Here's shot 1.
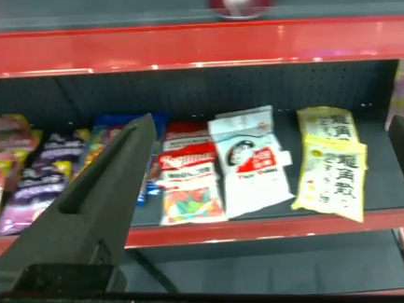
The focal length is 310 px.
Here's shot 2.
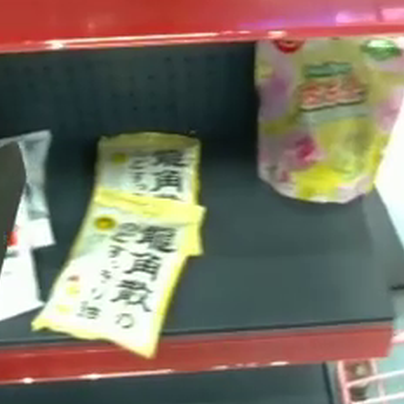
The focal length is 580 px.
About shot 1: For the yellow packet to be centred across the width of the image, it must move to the left.
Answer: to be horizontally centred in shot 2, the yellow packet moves right.
